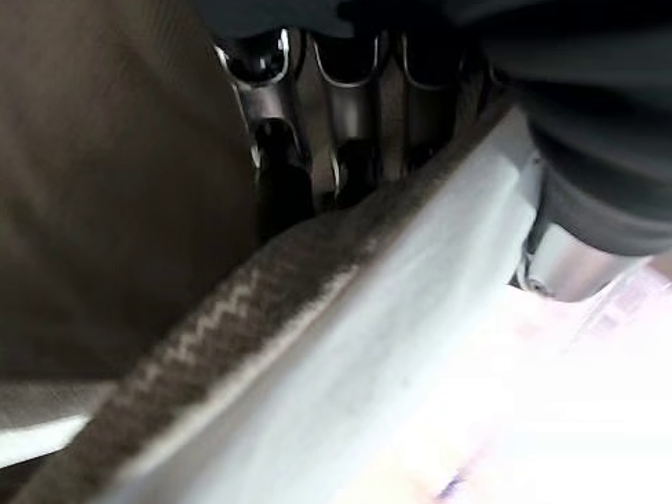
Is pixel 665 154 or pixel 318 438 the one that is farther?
pixel 318 438

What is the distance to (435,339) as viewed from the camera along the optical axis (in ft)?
0.323

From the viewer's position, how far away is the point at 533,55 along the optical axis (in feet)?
0.201

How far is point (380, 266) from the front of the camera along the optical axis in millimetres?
83

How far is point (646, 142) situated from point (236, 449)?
0.084 meters

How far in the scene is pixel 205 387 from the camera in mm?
77

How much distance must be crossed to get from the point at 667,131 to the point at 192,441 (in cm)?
9.0

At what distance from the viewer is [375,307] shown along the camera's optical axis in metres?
0.085

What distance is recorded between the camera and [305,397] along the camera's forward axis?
0.084 meters

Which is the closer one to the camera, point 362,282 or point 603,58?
point 603,58

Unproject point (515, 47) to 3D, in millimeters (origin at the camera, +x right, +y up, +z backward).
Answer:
(26, 30, -63)

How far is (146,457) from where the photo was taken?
7.3 cm

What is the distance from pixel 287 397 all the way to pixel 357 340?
0.69 inches

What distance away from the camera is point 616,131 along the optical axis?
0.206 ft

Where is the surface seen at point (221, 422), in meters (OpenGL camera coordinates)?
(-0.021, -0.031, -0.078)

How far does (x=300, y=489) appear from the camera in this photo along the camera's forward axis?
0.305 feet

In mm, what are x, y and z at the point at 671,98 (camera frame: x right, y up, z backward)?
(45, 21, -56)

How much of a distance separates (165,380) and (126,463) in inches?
0.55

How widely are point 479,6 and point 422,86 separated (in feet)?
0.139

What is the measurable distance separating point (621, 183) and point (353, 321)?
0.178 ft
